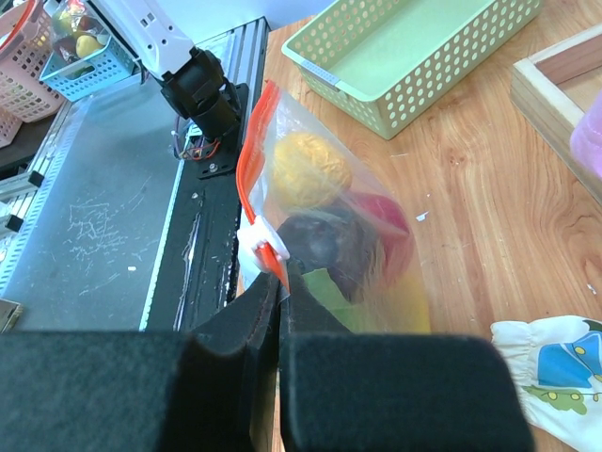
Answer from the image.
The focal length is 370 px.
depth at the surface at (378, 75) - 54 cm
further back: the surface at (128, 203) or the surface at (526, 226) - the surface at (128, 203)
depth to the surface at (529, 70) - 38 cm
